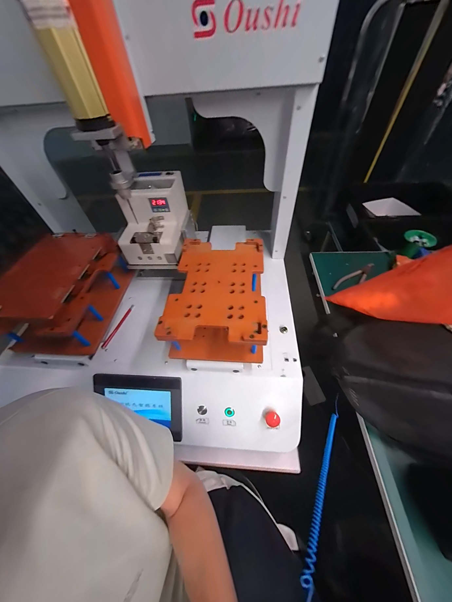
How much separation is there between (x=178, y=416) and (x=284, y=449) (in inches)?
9.46

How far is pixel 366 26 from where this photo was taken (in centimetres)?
91.7

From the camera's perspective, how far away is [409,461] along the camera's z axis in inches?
12.82

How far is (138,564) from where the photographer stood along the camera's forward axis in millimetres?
255

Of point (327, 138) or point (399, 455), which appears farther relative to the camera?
point (327, 138)

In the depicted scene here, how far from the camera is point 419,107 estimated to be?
110.5 cm

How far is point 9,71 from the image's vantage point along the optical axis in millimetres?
393

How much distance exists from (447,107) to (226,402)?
5.835 ft

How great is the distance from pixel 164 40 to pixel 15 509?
23.05 inches

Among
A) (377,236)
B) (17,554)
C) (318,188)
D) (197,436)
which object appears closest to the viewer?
(17,554)

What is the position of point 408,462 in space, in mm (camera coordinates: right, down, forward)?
(286, 254, 326)

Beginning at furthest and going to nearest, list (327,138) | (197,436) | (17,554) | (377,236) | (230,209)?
1. (230,209)
2. (327,138)
3. (377,236)
4. (197,436)
5. (17,554)

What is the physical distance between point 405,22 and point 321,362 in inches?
62.97

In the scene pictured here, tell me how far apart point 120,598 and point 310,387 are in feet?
2.221

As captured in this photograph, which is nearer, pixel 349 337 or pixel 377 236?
pixel 349 337

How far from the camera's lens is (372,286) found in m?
0.446

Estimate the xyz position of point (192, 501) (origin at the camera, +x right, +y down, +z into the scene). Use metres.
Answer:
(-0.050, 0.294, 0.304)

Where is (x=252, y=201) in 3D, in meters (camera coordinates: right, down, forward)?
(0.236, -0.895, 1.855)

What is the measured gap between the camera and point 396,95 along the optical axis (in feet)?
3.774

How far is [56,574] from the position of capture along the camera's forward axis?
0.520 ft

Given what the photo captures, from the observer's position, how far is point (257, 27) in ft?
1.004

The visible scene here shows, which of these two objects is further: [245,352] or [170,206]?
[170,206]

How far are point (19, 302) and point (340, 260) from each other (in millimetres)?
751
